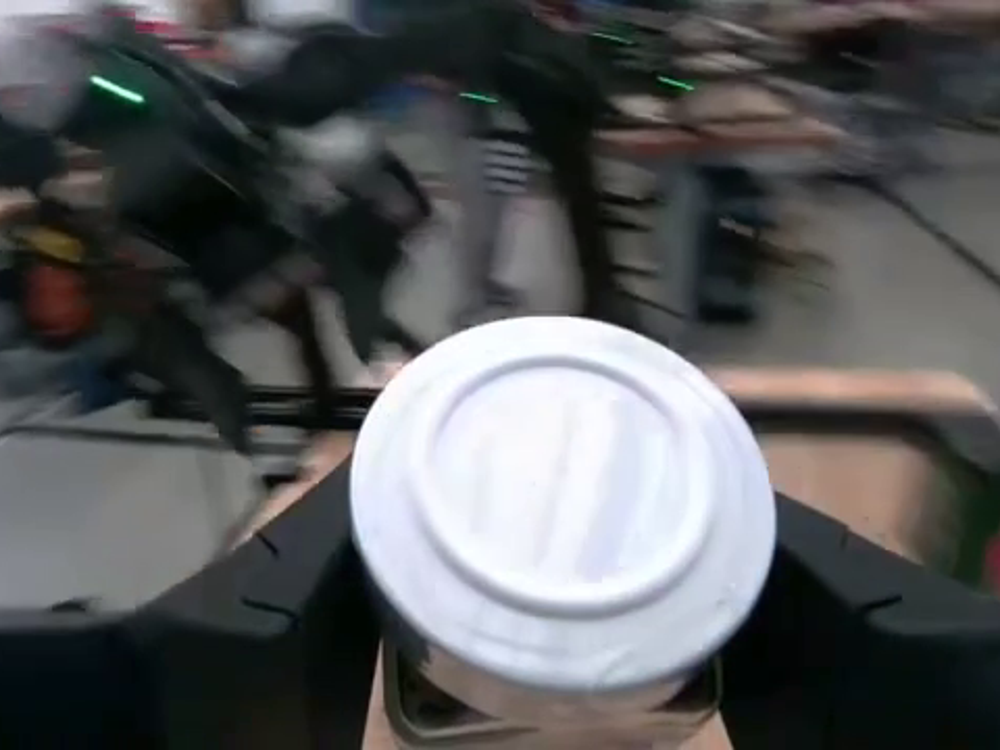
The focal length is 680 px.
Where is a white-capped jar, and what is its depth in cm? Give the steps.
Location: (563, 498)
Edge pixels: (366, 567), (762, 468)
Size in the image = √((762 - 366)² + (567 - 468)²) = 408 px
True size ≈ 4.5 cm
Depth = focal length · true size / size in the image = 680 · 4.5 / 408 = 7.5 cm
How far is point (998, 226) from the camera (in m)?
3.061
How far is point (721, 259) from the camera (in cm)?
254.5
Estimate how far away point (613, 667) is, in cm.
6.3
